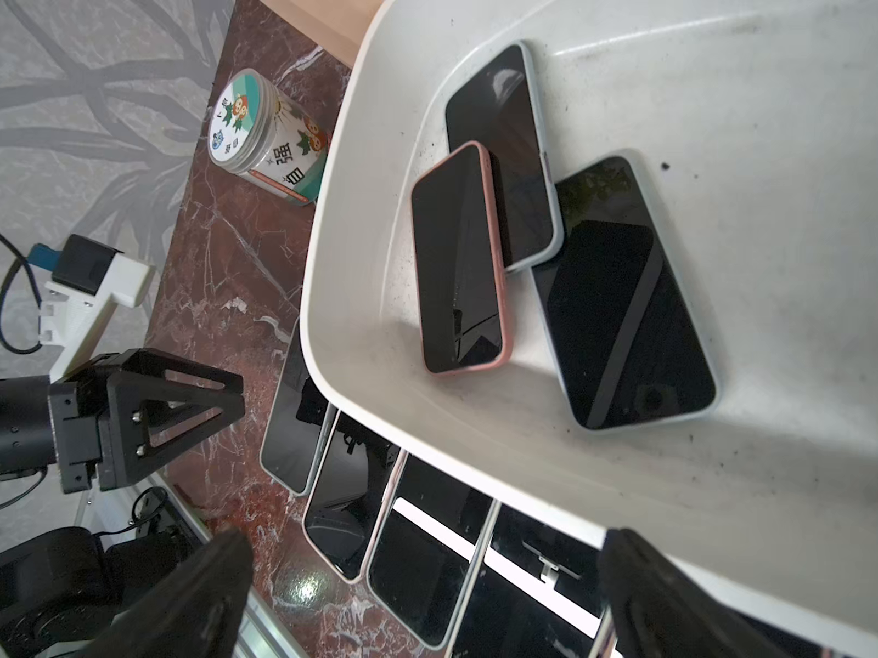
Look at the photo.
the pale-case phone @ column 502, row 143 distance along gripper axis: 21.8 cm
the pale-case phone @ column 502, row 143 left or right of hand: right
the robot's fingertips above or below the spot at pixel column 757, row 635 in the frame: above
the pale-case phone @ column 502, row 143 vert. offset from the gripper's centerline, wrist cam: up: 8.2 cm
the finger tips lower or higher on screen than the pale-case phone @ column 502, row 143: lower
